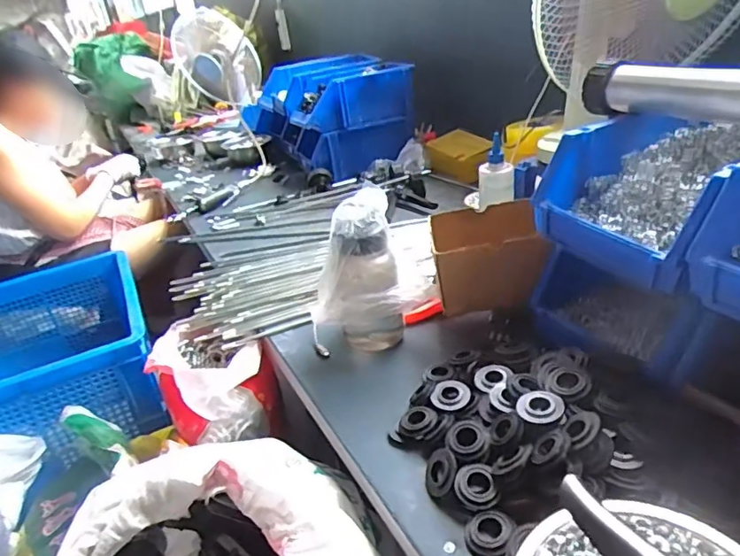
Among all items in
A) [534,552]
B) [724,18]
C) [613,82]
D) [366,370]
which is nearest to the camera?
[534,552]

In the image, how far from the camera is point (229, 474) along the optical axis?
1.879 feet

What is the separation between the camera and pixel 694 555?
406 mm

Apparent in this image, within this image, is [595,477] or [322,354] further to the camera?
[322,354]

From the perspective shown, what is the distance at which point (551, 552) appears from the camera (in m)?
0.42

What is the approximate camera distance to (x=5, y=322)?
144.5cm

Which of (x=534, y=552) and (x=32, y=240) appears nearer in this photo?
(x=534, y=552)

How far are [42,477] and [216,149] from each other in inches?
58.72

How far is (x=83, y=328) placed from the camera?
1.58m

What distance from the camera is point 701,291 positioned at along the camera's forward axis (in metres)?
0.49

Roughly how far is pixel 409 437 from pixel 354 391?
13.0 centimetres

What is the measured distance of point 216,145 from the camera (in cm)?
220.7

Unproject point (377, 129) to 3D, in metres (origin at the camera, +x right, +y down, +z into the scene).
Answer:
(0.022, -0.433, 1.573)

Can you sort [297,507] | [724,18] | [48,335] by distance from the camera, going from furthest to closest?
[48,335]
[724,18]
[297,507]

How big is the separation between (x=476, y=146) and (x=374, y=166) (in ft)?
1.07

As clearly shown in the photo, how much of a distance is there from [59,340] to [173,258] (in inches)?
15.23

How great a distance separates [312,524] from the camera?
54.5 centimetres

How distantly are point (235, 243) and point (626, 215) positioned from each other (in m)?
0.98

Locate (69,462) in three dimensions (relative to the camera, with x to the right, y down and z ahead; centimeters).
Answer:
(-58.8, 36.1, 105.2)

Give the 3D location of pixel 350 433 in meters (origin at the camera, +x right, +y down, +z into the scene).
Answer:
(-0.024, 0.192, 0.665)

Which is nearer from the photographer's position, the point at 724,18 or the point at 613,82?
the point at 613,82

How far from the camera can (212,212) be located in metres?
1.51

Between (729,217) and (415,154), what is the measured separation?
1.06m
